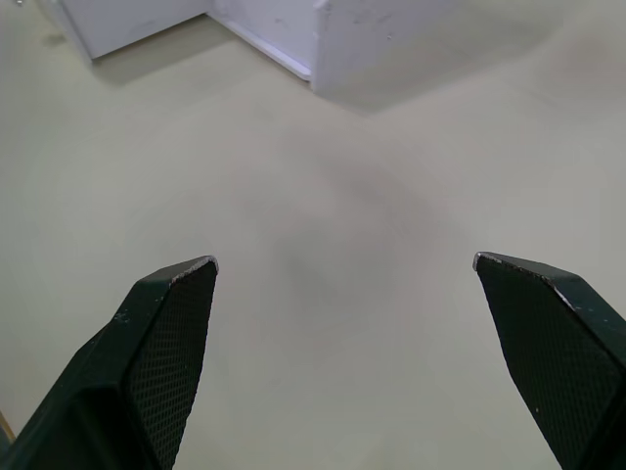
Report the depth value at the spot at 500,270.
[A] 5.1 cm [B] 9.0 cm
[B]
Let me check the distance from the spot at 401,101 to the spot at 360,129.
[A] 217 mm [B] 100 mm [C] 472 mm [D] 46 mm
[D]
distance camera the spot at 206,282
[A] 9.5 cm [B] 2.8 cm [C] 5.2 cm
[A]
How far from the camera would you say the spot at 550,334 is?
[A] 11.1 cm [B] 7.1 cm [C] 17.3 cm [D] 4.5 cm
[B]
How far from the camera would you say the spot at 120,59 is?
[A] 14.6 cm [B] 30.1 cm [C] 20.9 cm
[B]
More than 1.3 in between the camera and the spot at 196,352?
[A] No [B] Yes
[B]
